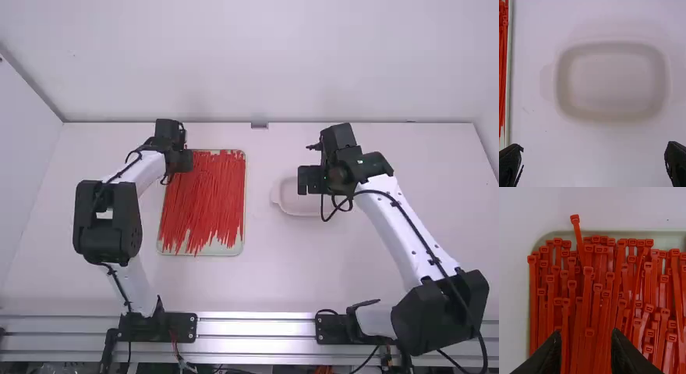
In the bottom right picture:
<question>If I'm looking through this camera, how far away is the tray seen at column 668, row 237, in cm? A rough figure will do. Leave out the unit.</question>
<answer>17</answer>
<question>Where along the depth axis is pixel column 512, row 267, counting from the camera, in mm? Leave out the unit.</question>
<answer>171</answer>
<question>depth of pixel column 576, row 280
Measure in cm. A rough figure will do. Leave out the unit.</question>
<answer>16</answer>
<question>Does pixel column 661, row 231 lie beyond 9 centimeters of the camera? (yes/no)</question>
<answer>Yes</answer>
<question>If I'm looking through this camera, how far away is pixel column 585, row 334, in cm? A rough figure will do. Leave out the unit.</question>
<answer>15</answer>
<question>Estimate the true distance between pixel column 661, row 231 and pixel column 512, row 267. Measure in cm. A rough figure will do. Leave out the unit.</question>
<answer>17</answer>
